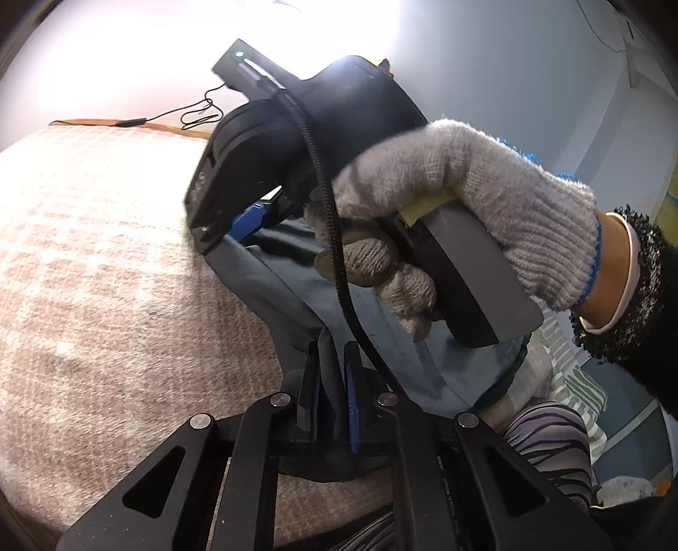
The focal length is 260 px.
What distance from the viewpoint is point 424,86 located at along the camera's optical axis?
0.49 metres

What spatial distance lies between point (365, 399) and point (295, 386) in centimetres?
2.5

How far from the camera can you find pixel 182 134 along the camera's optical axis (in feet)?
1.23

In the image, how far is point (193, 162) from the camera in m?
0.30

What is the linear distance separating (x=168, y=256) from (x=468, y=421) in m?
0.20

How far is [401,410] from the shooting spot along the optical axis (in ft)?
0.23

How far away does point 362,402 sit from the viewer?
79 millimetres

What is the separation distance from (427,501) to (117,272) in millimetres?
196

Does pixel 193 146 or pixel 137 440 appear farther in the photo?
pixel 193 146

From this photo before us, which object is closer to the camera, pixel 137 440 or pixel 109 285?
pixel 137 440

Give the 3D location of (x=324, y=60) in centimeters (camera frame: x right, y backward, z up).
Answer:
(-2.2, -39.8, 45.8)

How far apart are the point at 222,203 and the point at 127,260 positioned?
10.7cm

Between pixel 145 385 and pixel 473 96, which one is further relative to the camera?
pixel 473 96

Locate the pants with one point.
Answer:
(297, 292)

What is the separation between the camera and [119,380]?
91mm

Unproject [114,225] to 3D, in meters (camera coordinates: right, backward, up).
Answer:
(-0.179, -0.154, 0.047)

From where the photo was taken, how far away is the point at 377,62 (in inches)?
16.45

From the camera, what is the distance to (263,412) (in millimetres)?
70
